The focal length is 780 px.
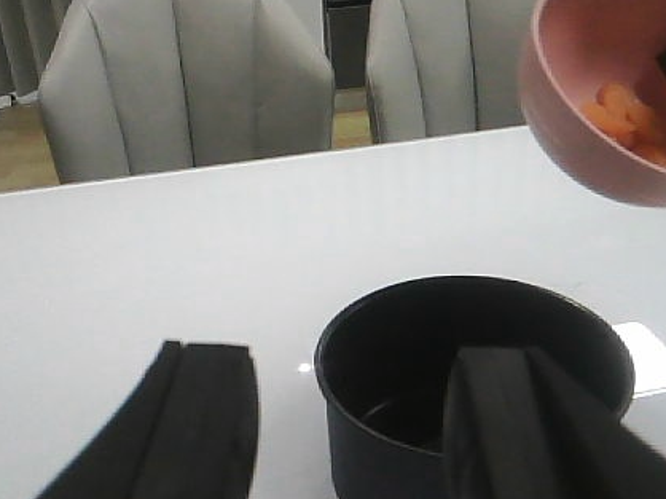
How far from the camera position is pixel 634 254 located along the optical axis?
0.692 m

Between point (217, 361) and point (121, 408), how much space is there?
14 millimetres

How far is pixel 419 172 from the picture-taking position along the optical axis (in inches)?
34.84

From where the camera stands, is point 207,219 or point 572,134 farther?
point 207,219

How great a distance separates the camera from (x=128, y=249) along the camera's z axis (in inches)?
29.77

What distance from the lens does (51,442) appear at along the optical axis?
0.518m

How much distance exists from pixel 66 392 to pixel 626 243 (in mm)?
491

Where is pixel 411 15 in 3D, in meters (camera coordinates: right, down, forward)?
(0.138, -0.410, 1.351)

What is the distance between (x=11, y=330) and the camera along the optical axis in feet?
2.097

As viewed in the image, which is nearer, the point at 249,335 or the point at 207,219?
the point at 249,335

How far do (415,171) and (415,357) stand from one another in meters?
0.410

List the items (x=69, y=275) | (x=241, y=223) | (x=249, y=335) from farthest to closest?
(x=241, y=223) → (x=69, y=275) → (x=249, y=335)

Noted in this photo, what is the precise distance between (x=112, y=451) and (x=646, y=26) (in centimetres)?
39.1

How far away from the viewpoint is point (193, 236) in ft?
2.536

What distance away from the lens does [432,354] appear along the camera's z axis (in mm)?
516

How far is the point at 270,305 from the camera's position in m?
0.651

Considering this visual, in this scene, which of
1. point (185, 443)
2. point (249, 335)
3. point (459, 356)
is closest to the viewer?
point (185, 443)

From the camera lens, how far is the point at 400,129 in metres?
1.334

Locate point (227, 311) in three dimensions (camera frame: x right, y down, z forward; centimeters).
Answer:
(-8.7, 5.1, 64.5)

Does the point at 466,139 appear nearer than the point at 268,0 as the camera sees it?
Yes

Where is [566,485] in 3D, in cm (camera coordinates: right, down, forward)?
(2.7, 2.7, 9.1)

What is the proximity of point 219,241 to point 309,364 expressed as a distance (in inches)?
8.97

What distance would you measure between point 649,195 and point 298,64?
39.93 inches
